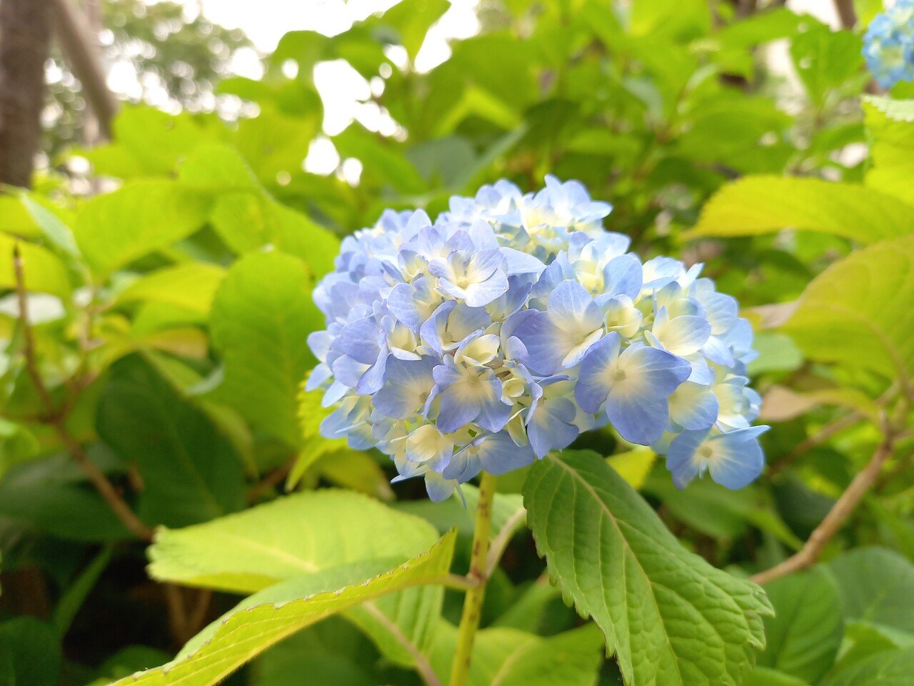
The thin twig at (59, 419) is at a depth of 39.0 cm.
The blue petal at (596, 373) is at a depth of 22.9 cm.
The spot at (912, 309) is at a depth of 32.7 cm.
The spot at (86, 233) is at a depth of 38.3 cm.
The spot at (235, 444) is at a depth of 40.8 cm.
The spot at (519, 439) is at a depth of 23.5 cm.
